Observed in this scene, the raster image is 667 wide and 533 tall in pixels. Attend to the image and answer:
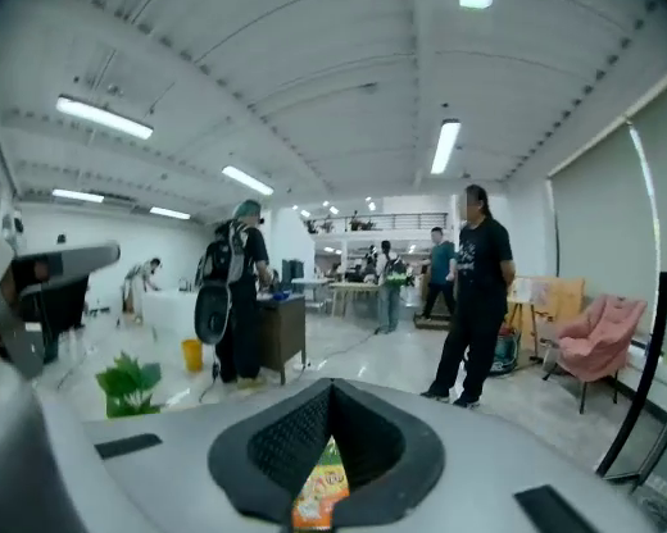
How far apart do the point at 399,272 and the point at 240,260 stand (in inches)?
94.38

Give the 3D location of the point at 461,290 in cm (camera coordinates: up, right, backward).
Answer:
(-15.7, 90.7, -122.4)

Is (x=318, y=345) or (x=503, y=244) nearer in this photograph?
(x=503, y=244)

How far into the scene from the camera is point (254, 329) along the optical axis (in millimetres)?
1471

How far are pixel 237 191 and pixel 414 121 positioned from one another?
3847mm

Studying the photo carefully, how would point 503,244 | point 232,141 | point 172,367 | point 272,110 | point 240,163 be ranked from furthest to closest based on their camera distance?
1. point 240,163
2. point 232,141
3. point 272,110
4. point 172,367
5. point 503,244

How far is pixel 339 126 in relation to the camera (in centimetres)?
227.4

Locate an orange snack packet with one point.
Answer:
[318, 496]

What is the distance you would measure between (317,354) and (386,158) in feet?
10.396

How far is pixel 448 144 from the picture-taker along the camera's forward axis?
1934mm

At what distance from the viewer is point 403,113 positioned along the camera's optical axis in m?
1.942

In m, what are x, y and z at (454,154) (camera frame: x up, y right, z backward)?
(1.826, 1.923, -2.601)

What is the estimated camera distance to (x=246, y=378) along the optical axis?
1.397 meters

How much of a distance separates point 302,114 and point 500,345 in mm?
3496

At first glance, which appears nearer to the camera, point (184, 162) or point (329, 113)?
point (329, 113)

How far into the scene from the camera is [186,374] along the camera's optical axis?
1.432 m

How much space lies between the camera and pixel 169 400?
1.033 m

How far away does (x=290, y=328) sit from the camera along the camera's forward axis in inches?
64.82
